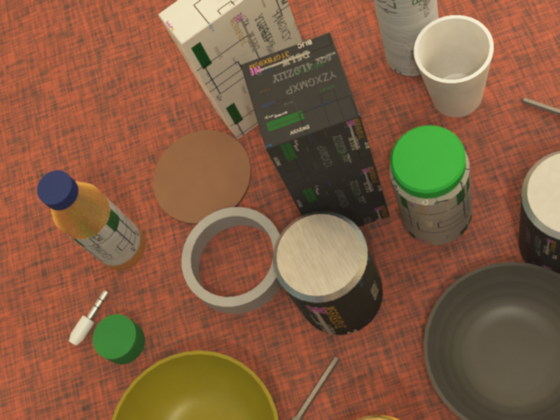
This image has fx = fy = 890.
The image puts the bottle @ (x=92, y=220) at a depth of 29 inches.
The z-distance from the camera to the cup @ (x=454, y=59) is 32 inches.
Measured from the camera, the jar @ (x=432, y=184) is 27 inches away.
